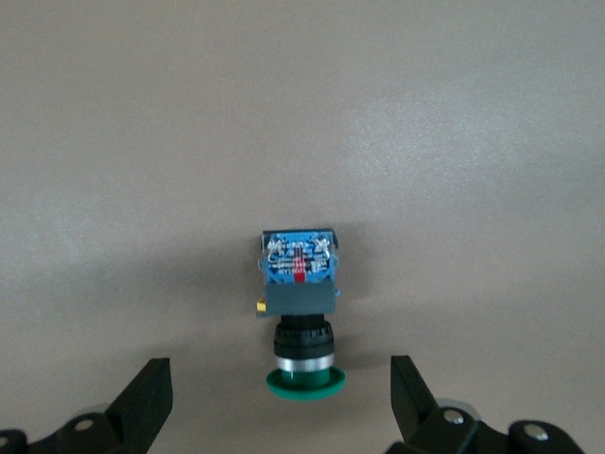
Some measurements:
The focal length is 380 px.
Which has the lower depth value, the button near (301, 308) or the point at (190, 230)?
the button near (301, 308)
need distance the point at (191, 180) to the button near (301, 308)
approximately 8.9 cm
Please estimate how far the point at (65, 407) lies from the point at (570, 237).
approximately 28.6 cm
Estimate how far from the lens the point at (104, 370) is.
approximately 20.5 cm
